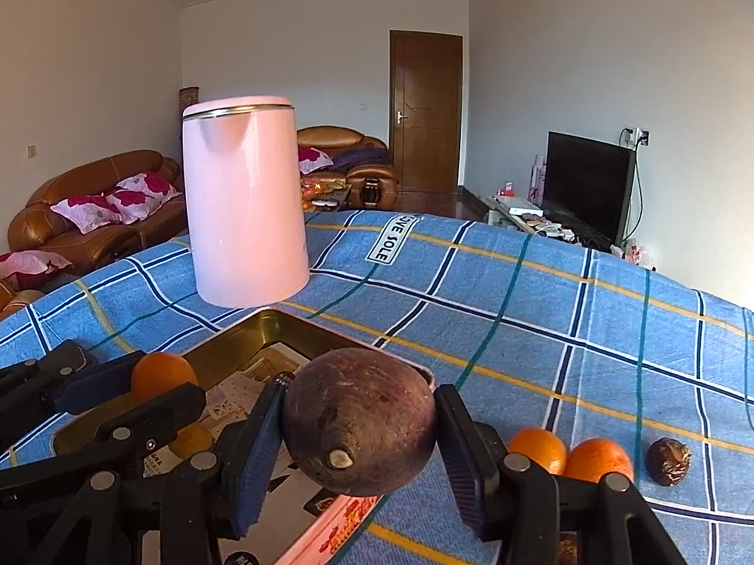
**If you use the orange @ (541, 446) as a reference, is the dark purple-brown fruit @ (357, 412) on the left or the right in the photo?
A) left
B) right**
A

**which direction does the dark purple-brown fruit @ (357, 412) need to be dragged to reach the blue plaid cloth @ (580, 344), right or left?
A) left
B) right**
B

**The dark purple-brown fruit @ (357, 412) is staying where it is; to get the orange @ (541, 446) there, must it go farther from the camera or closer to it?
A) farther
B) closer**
B

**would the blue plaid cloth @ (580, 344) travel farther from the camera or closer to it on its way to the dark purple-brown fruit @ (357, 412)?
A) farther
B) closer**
B

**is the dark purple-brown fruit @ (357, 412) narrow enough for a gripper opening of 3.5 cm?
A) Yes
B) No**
B

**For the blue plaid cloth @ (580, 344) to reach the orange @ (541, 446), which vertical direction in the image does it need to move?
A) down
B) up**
A

